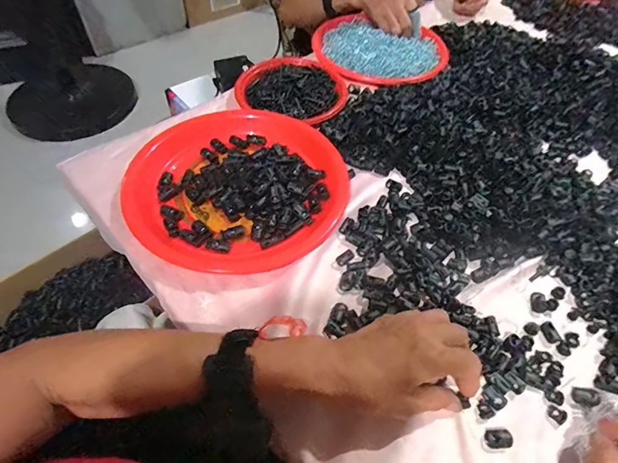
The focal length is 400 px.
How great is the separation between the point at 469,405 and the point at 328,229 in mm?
214

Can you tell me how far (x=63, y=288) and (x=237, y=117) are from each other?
54.0cm

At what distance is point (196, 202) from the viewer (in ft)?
1.552

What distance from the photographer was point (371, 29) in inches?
26.54

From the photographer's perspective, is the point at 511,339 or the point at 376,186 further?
the point at 376,186

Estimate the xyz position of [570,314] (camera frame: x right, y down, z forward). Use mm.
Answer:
(266, 85, 408)

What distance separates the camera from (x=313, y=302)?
0.403 m

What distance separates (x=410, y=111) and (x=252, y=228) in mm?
262

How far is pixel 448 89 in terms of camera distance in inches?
22.77

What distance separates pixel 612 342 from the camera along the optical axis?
15.10 inches

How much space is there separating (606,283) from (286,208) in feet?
1.146

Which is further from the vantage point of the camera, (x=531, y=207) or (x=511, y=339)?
(x=531, y=207)

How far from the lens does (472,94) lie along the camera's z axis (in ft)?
1.912

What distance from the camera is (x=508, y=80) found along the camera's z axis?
1.942 ft

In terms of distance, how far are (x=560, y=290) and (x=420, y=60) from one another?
41.2cm

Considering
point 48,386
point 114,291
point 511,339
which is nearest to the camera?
point 48,386

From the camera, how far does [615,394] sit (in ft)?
1.173

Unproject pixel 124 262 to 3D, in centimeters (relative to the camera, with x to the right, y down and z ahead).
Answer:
(-39.0, 6.6, 84.6)

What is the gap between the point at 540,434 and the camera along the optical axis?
1.111 ft

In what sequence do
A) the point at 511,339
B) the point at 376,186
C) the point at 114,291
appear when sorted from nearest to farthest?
the point at 511,339
the point at 376,186
the point at 114,291

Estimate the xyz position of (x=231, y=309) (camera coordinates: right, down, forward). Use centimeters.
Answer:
(-7.8, 7.9, 40.1)

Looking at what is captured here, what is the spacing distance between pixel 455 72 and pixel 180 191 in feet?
1.489
